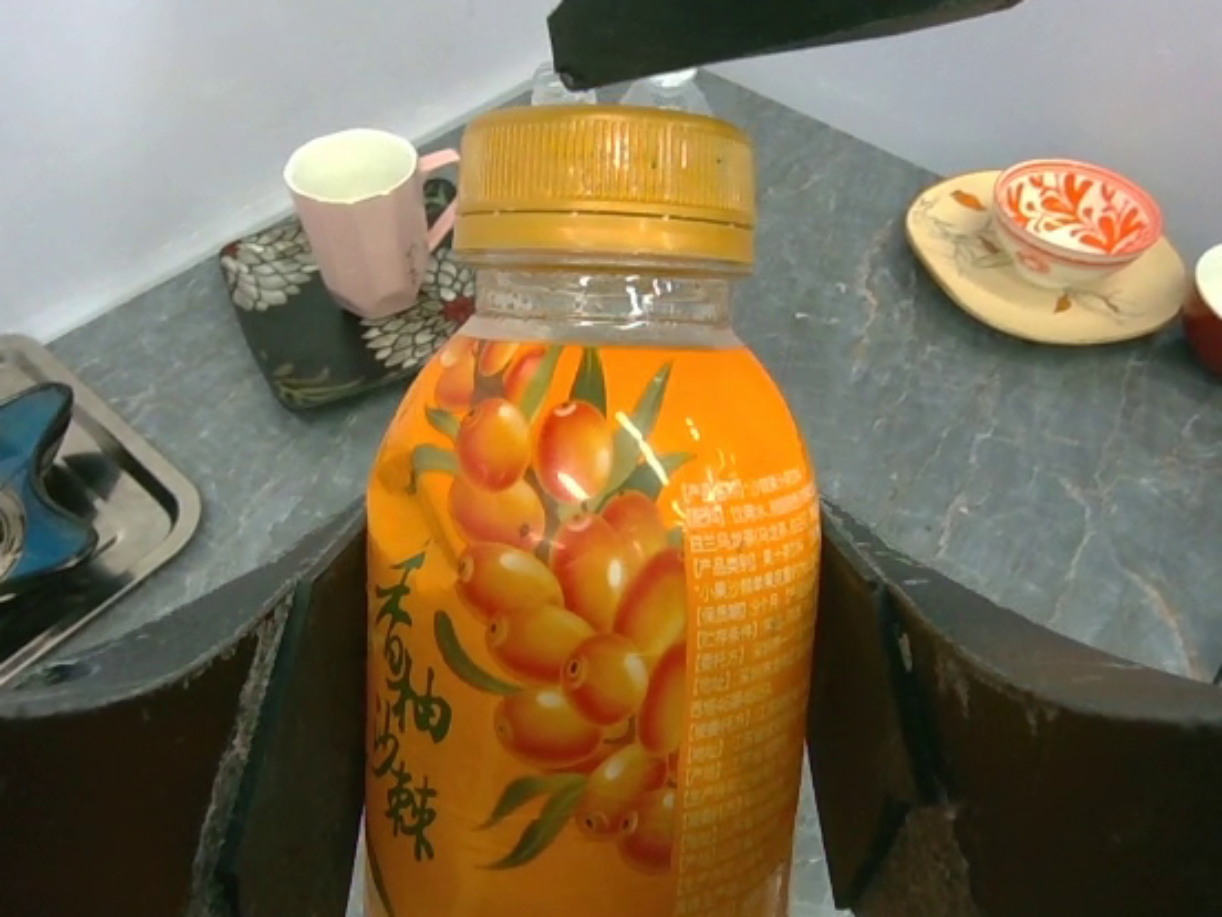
Of the statements the pink mug is nearer or the bottle @ (596, 519) is nearer, regarding closeness to the lens, which one holds?
the bottle is nearer
After mirroring the image left-to-right, would the orange cap @ (572, 182) sit to the right or left of the pink mug?
left
If every pixel's y is replaced by the image height minus y, which side of the pink mug does the orange cap @ (572, 182) land on, right or left?
right
In 'the pink mug is ___ the camera than the bottle @ (596, 519)', which phrase, closer to or farther from, would make the sentence right?
farther from
